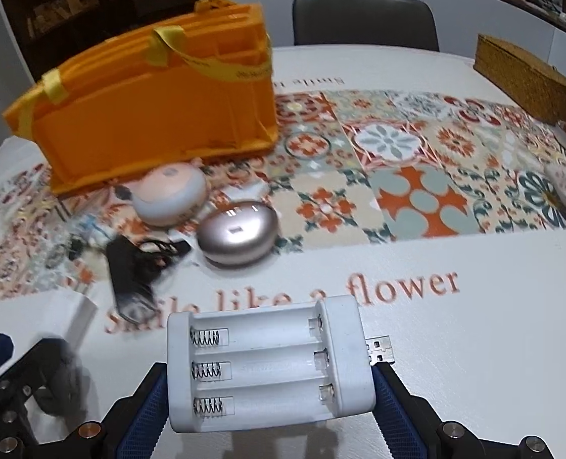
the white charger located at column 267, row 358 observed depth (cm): 11
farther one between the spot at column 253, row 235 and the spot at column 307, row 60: spot at column 307, row 60
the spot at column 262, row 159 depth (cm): 32
